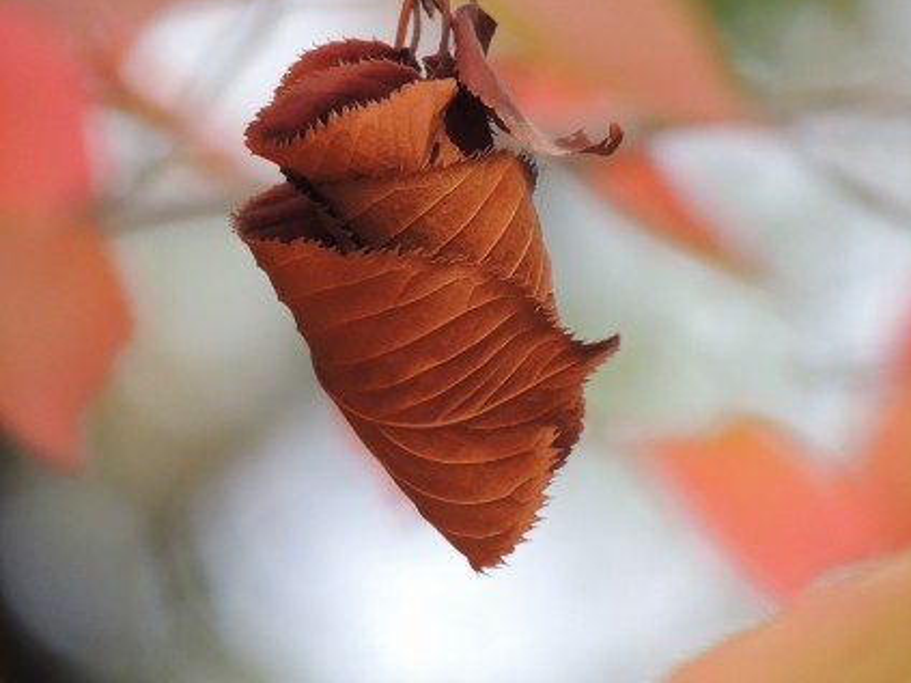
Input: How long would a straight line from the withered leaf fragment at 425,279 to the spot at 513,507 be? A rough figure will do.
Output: 1 in
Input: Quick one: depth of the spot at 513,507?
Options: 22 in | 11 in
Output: 11 in
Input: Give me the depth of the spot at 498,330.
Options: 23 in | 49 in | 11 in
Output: 11 in
